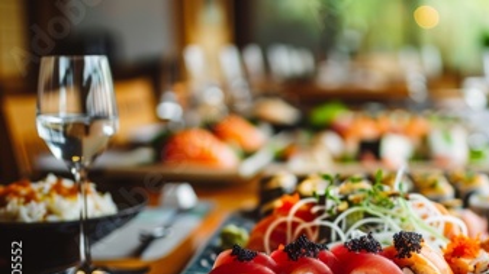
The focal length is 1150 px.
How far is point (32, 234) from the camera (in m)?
0.86
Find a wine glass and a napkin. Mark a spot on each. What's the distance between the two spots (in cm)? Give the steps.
Wine glass: pixel (77, 128), depth ≈ 84.3 cm
Napkin: pixel (148, 222), depth ≈ 109.5 cm
Difference in the image plane ≈ 7.3 cm
Depth difference = 109.5 - 84.3 = 25.2 cm
Distance = sqrt(difference in the image plane^2 + depth difference^2) = sqrt(7.3^2 + 25.2^2) = 26.2 cm
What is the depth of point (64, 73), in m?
0.84
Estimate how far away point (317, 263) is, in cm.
71.1
